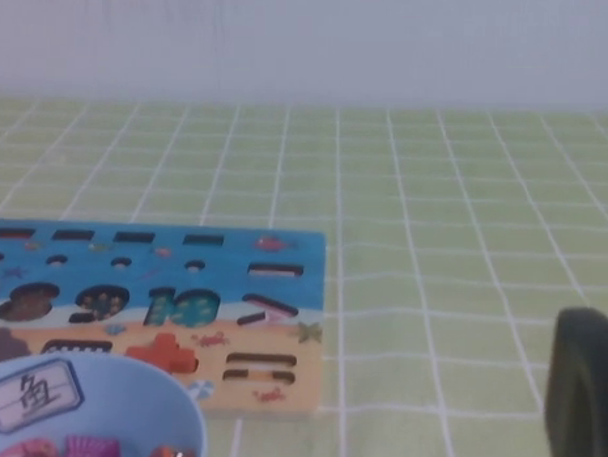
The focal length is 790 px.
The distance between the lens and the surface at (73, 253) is 49.5 cm.
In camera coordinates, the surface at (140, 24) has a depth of 74.0 cm.
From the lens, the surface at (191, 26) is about 73.6 cm away.
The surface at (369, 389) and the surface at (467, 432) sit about 5.2 cm from each other.
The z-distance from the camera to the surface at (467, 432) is 36.3 cm.
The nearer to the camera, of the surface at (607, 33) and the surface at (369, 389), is the surface at (369, 389).
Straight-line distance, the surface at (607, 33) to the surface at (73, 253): 51.2 cm.
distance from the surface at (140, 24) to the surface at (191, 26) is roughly 4.8 cm
